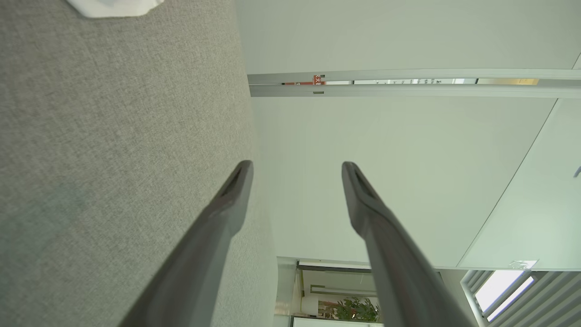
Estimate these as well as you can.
Looking at this photo, what's the depth of the spot at pixel (56, 43)? I need it in cm. Roughly is fine. Say it as you would aloud.
Answer: Ten centimetres
Which is more close to camera, the spot at pixel (197, 146) or the spot at pixel (235, 216)?
Answer: The spot at pixel (235, 216)
depth of the spot at pixel (118, 237)
I need it in cm. Roughly is fine. Say it as you would aloud.
Answer: Fourteen centimetres
i need the depth for the spot at pixel (93, 41)
I need it in cm. Roughly is fine. Say it as you would aloud.
Answer: Twelve centimetres
Report the depth value at the spot at pixel (64, 193). I need it in cm. Roughly is fine. Say it as you would aloud.
Answer: Eleven centimetres
Say how far the spot at pixel (64, 193) is from the spot at pixel (235, 216). I need it in cm. Roughly is fine. Say it as you would aloud.
Answer: Ten centimetres
